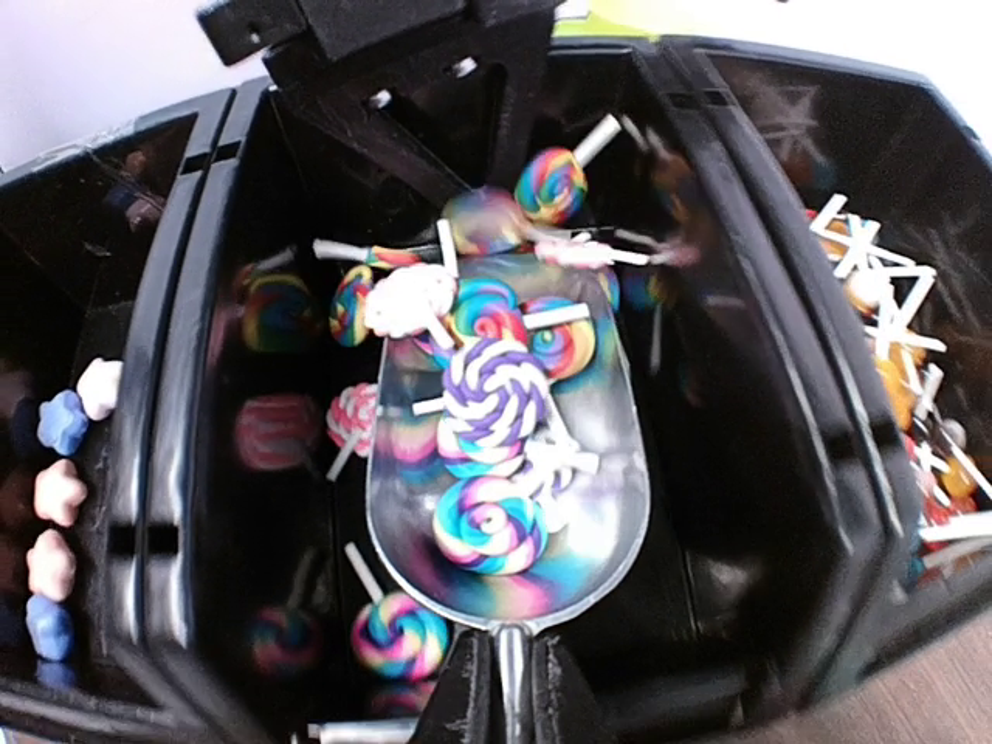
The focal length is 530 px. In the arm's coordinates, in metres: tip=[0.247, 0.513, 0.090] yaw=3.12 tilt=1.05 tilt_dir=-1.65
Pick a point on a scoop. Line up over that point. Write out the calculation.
Scoop: at (586, 558)
Spot straight below the gripper: (512, 650)
Offset right in the picture ≈ 0.016 m
Offset up in the picture ≈ 0.017 m
Picture right, in the arm's axes = (cos(yaw), sin(yaw)) = (cos(3.12), sin(3.12)) = (-1.000, 0.022)
Picture up, in the arm's axes = (-sin(yaw), cos(yaw)) = (-0.022, -1.000)
Move = offset right × picture right + offset up × picture up = 0.016 × (-1.000, 0.022) + 0.017 × (-0.022, -1.000) = (-0.016, -0.017) m
Goal = tip + move = (0.247, 0.513) + (-0.016, -0.017) = (0.231, 0.496) m
Length of the move = √((-0.016)² + (-0.017)²) = 0.023 m
Lined up already (within 0.02 m)? 0.023 ≥ 0.02, so no
